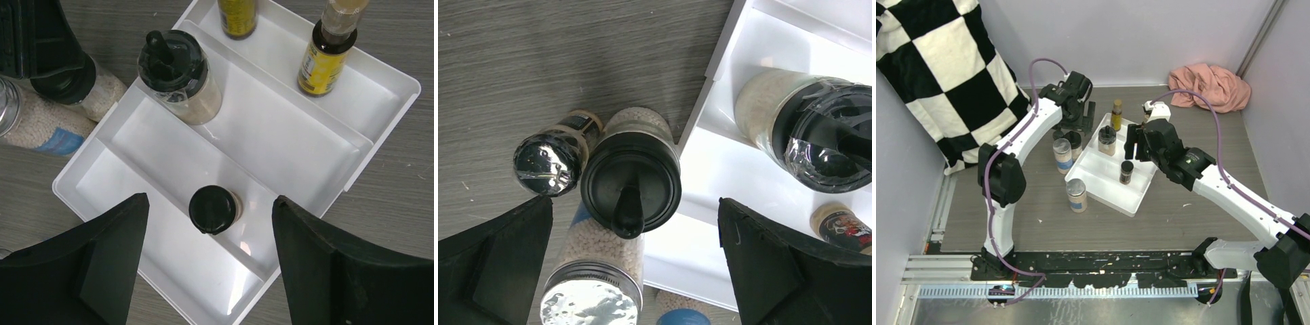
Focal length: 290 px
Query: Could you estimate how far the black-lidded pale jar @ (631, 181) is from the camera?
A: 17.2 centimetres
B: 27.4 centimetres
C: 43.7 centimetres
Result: A
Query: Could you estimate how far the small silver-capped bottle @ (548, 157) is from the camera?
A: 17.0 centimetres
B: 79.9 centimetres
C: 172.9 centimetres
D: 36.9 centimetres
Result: A
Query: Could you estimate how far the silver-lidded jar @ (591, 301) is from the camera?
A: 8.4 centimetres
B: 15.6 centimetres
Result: B
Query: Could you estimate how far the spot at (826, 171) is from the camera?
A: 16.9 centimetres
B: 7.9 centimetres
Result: A
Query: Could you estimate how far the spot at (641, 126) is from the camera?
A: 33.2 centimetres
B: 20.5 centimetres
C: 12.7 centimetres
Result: B
